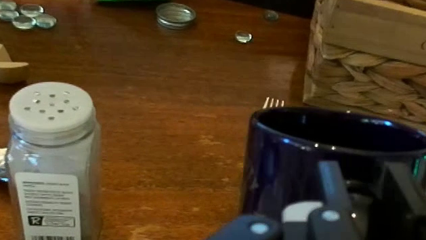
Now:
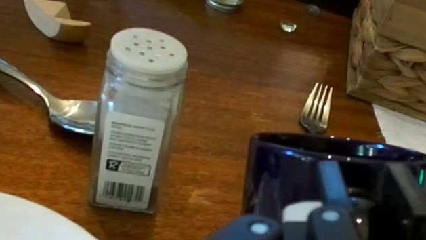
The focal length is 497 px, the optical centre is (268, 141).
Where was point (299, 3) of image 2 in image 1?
[256, 9]
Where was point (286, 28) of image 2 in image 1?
[241, 39]
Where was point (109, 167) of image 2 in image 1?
[32, 222]
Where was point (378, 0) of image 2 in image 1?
[325, 5]
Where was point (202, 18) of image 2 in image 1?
[152, 39]
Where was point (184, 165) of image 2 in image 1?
[126, 203]
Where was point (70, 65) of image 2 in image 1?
hidden
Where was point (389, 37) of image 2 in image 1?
[336, 44]
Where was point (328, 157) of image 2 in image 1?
moved
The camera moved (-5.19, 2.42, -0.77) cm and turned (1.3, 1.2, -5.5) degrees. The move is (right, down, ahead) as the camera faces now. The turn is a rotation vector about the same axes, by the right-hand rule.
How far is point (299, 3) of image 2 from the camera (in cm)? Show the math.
In image 1: (256, 9)
Lens distortion: small
Without the rotation = (256, 9) rotated by (-1.3, -1.2, 5.5) degrees = (258, 20)
Disparity in x = 258 - 299 = -41 px
Pixels from centre = 258 - 268 = -10 px
Depth = (focal length * move right - pixels from centre * move ahead) / disparity = (497 * (-5.19) - (-10) * (-0.77)) / (-41) = (-2579.43 - 7.7) / (-41) = -2587.13 / (-41) = 63.1 cm
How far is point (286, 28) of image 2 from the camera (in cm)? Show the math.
In image 1: (241, 39)
Lens distortion: small
Without the rotation = (241, 39) rotated by (-1.3, -1.2, 5.5) degrees = (240, 48)
Disparity in x = 240 - 286 = -46 px
Pixels from centre = 240 - 268 = -28 px
Depth = (focal length * move right - pixels from centre * move ahead) / disparity = (497 * (-5.19) - (-28) * (-0.77)) / (-46) = (-2579.43 - 21.56) / (-46) = -2600.99 / (-46) = 56.5 cm
